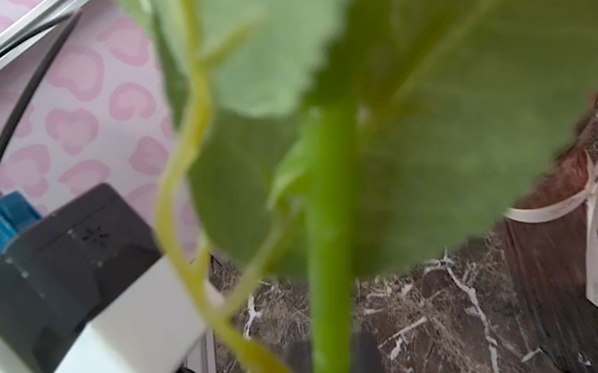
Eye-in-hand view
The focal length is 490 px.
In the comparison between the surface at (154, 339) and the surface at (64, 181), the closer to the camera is the surface at (154, 339).
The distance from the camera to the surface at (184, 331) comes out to 5 in.
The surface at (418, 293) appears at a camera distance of 20 in.
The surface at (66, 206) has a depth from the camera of 5 in.
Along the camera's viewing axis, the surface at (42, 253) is 4 in out.
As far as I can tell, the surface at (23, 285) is 4 in from the camera.
